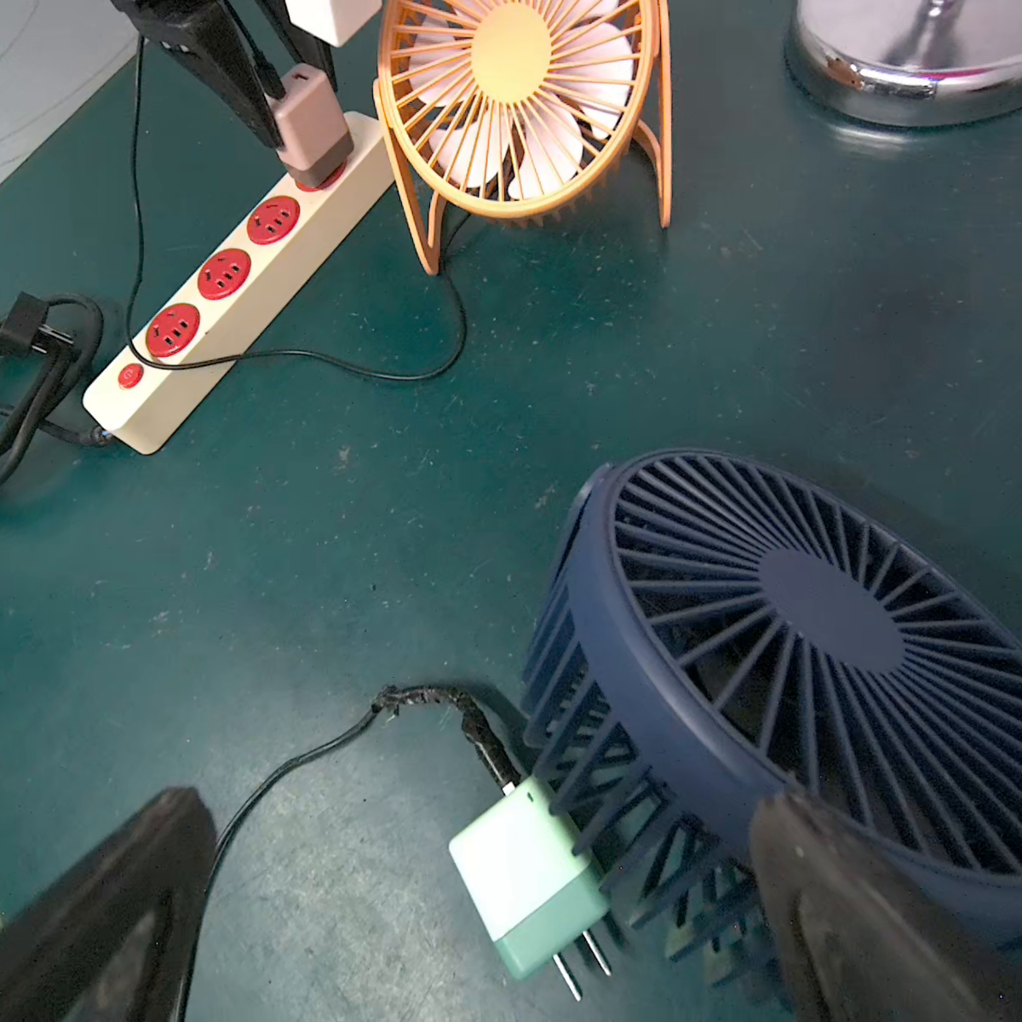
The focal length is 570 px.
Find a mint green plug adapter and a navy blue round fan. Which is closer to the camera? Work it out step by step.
Mint green plug adapter: pixel (534, 885), depth ≈ 19.7 cm
Navy blue round fan: pixel (761, 651), depth ≈ 14.4 cm
Comparison: 14.4 < 19.7
Closer to the camera: navy blue round fan
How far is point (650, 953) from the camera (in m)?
0.207
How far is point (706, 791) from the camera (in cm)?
11.8
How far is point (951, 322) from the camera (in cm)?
26.7
